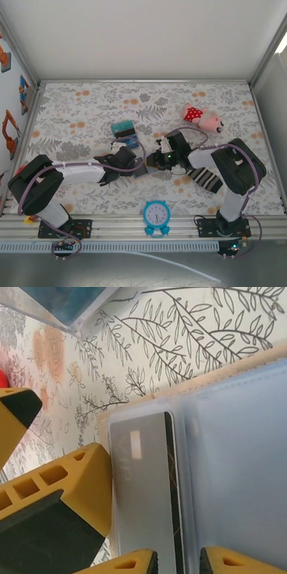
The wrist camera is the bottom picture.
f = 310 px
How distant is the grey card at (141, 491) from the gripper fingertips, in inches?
roughly 1.7 inches
